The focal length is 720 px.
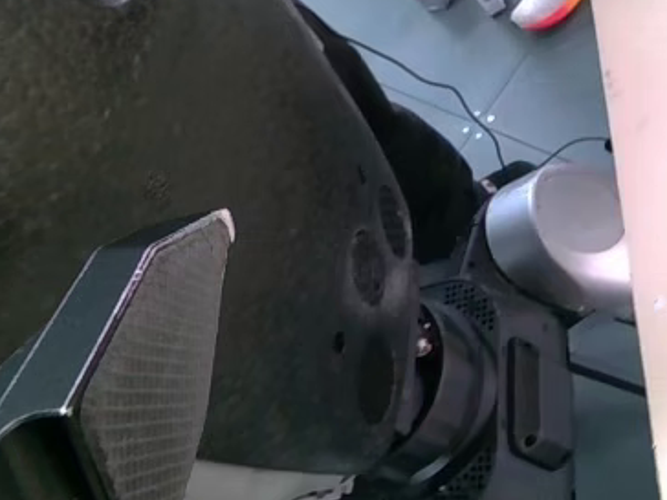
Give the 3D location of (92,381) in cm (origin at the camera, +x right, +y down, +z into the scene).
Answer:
(-2.2, 1.2, 6.9)

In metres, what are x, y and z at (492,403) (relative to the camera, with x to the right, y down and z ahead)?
(0.077, 0.075, 0.344)

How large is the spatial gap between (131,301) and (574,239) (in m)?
0.357

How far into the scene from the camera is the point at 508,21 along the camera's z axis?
1263 mm

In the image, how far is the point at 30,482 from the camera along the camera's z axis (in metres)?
0.066

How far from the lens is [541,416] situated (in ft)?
1.151

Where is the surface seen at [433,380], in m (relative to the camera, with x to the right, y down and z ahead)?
(0.046, 0.059, 0.328)

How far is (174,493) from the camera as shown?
0.086 m

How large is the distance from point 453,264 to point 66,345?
0.382 meters

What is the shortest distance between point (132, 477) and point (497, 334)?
0.299m

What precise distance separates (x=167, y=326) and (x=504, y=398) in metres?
0.288

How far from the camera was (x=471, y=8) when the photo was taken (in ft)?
4.446

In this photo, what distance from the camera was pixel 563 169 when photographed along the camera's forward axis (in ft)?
1.369

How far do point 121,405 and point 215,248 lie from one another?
0.036m

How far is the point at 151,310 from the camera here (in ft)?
0.268

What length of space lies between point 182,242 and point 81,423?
3.0cm

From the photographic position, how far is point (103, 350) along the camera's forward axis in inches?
2.80

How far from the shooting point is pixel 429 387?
1.071 ft
